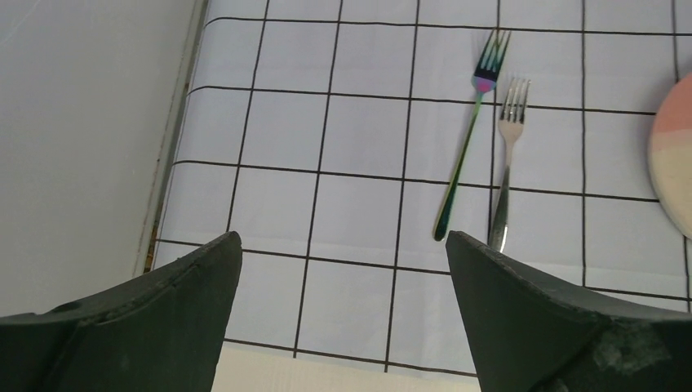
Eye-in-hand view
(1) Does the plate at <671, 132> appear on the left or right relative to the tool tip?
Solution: It's right for the plate at <671, 132>.
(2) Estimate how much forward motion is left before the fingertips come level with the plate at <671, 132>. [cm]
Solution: Roughly 16.1 cm.
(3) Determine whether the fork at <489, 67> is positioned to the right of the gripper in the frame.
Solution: Yes.
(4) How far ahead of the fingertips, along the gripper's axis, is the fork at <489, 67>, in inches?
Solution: 9.4 in forward.
